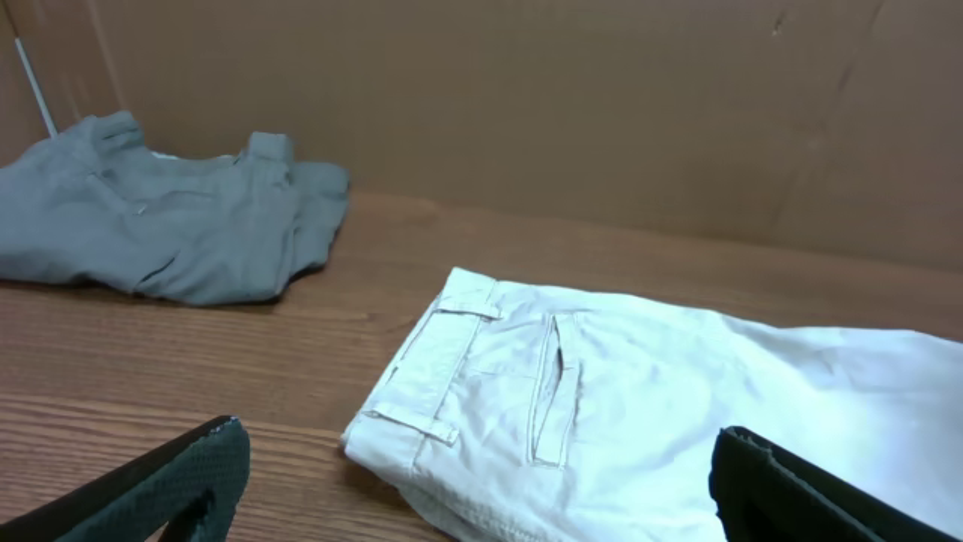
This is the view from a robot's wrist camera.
The approach-axis offset between the TCP and the cream shorts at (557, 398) is 17.0 cm.
In this image, the cream shorts sit on the gripper's right.
